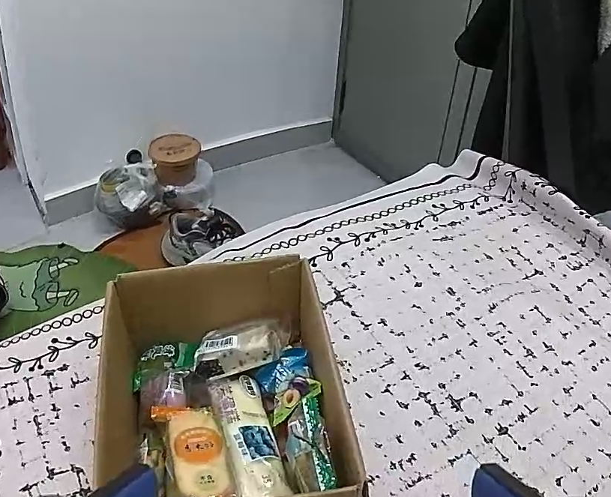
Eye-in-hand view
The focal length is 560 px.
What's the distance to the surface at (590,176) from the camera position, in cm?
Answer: 60.7 centimetres
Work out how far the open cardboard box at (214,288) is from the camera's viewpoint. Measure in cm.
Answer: 42.9 centimetres
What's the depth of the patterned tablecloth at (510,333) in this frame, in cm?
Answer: 49.5 centimetres
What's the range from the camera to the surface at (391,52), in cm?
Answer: 146.1 centimetres
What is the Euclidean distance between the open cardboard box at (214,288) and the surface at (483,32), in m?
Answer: 0.654 metres
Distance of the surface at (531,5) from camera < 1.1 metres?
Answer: yes
